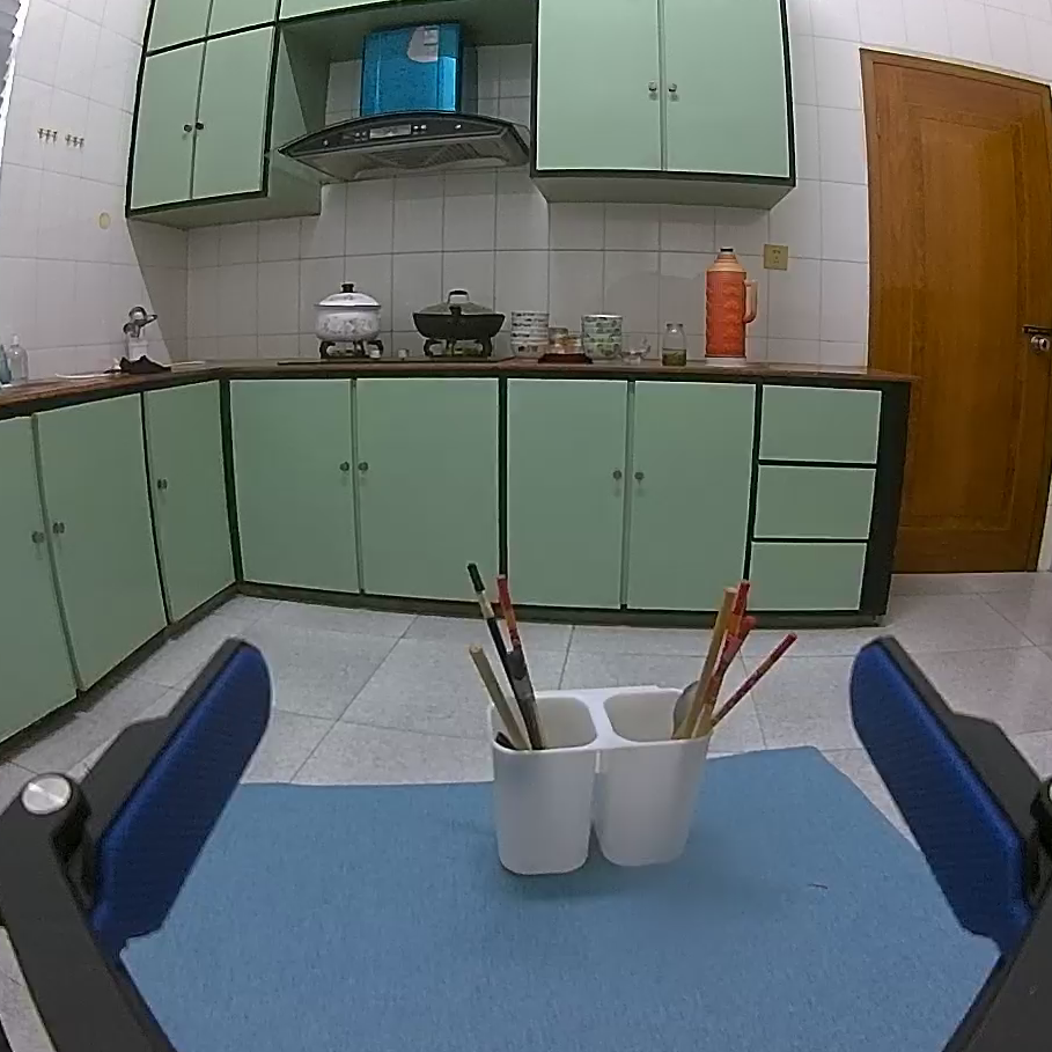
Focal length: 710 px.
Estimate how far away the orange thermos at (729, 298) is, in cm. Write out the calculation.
Real size ≈ 34.2 cm
Opposite edges: (728, 364), (730, 248)
Apparent size = √((730 − 728)² + (364 − 248)²) = 116 px
Depth = focal length × real size / apparent size = 710 × 34.2 / 116 = 209.3 cm
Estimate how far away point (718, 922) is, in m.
0.392
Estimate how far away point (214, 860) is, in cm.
42.0
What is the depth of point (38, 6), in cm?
146.7
